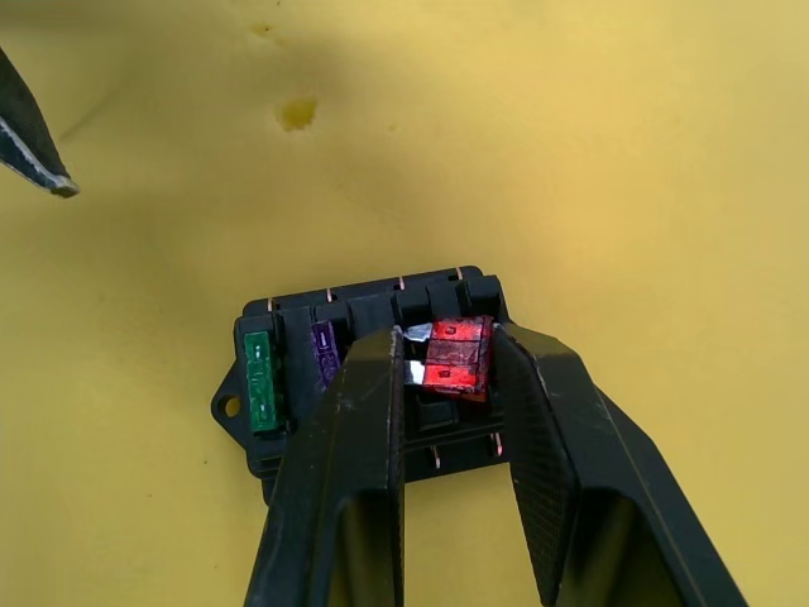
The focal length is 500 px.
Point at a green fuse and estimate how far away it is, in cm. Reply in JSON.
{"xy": [266, 417], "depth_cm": 10.2}
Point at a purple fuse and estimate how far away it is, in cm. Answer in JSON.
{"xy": [324, 344], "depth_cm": 10.7}
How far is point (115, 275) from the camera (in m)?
0.127
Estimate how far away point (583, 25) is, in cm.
15.8
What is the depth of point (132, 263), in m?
0.128
